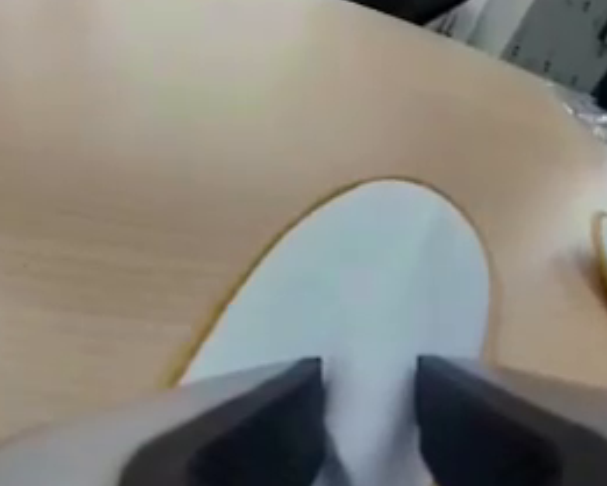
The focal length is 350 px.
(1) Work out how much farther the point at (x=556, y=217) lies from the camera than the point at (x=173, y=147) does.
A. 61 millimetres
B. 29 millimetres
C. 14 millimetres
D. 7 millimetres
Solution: A. 61 millimetres
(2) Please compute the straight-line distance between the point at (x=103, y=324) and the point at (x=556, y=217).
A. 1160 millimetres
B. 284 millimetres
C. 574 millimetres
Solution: B. 284 millimetres
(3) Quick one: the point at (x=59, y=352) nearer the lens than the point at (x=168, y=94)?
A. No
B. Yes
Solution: B. Yes
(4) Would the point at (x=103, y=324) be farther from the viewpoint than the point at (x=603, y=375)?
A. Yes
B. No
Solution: B. No
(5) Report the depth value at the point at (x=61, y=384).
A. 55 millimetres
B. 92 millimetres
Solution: B. 92 millimetres
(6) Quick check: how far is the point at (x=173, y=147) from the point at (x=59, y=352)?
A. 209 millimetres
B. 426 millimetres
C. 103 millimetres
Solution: C. 103 millimetres
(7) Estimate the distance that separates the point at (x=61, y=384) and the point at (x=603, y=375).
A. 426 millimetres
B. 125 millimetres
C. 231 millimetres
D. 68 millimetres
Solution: C. 231 millimetres
